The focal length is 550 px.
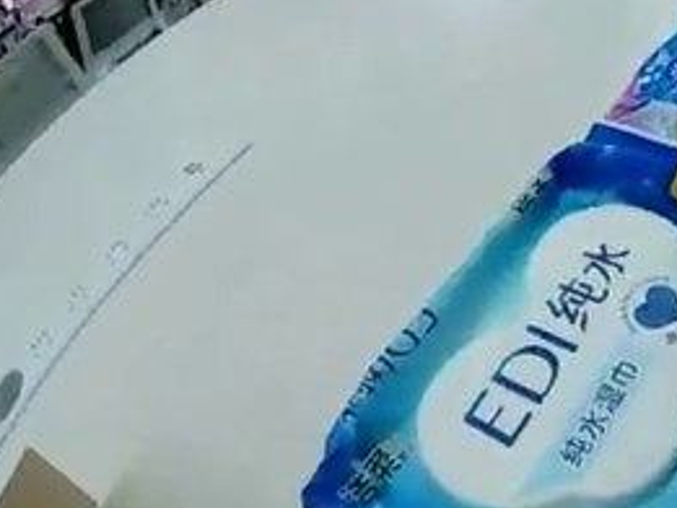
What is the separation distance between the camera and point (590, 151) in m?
0.19

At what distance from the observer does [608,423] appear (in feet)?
0.40

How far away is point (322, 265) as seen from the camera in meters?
0.27

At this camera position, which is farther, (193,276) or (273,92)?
(273,92)

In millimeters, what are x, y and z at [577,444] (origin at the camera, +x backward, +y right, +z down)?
(-122, 59, 48)

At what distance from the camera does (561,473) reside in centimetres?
11.9

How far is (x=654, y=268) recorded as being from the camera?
15.0 centimetres

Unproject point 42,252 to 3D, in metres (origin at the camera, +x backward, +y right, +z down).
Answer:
(-0.450, -0.275, -0.012)

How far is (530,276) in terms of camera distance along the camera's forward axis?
16.7cm

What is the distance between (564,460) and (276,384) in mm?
135

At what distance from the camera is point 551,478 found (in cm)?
11.9

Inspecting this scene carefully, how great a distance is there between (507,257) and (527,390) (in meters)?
0.05

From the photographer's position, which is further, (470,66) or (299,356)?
(470,66)

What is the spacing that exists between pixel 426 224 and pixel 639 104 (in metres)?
0.11

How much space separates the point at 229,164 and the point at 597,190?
0.888 ft

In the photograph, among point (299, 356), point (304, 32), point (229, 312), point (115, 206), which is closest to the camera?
point (299, 356)

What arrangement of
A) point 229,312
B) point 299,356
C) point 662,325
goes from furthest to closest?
point 229,312
point 299,356
point 662,325

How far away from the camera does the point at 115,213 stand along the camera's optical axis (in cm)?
42.0

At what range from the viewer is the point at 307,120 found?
0.39 m

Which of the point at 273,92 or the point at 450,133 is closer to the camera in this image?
the point at 450,133

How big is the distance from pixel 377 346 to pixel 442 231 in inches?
2.57

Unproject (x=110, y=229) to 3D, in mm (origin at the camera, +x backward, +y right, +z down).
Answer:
(-406, -182, -25)

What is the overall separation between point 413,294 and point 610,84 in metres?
0.18
